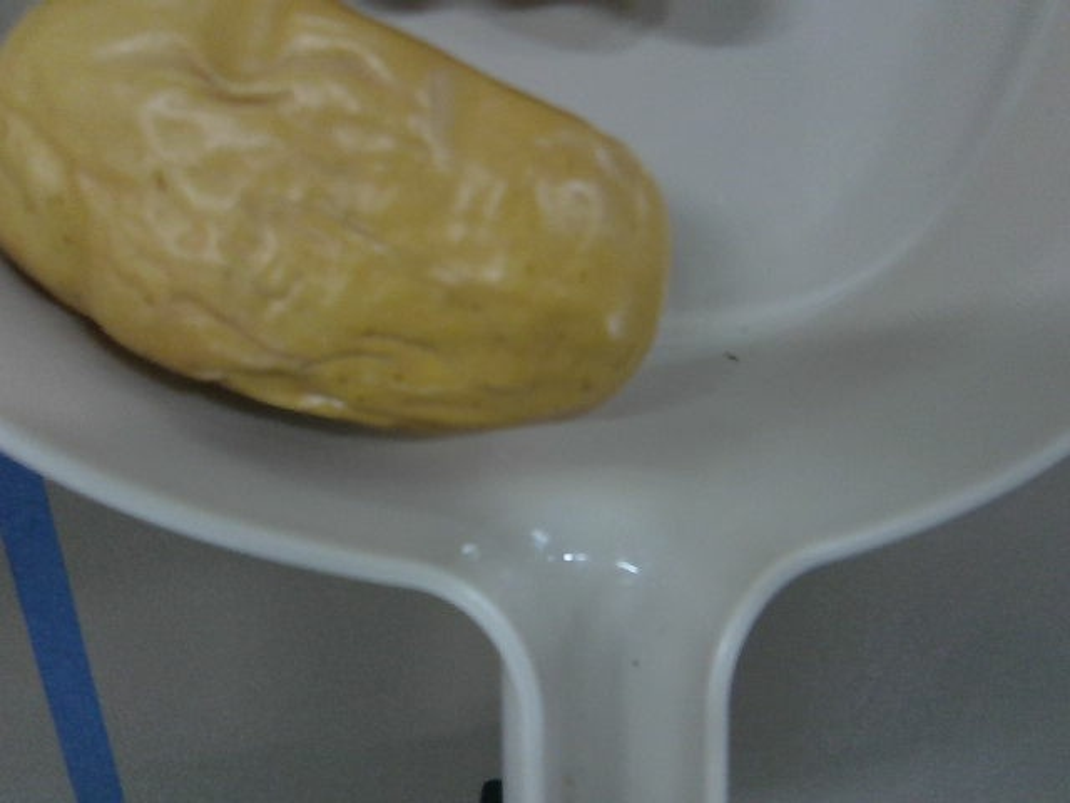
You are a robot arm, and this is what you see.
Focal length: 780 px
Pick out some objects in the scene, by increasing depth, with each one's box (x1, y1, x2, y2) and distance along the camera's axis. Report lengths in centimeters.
1. yellow potato: [0, 0, 670, 430], 9.3 cm
2. white pan: [0, 0, 1070, 803], 14.9 cm

